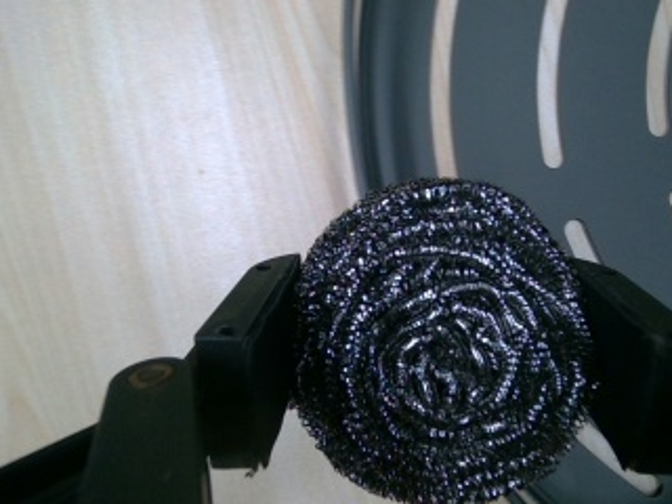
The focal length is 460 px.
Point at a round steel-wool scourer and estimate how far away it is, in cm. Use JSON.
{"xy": [444, 347], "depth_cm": 6.7}
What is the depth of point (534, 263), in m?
0.07
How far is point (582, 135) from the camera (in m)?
0.17
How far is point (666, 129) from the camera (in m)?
0.17
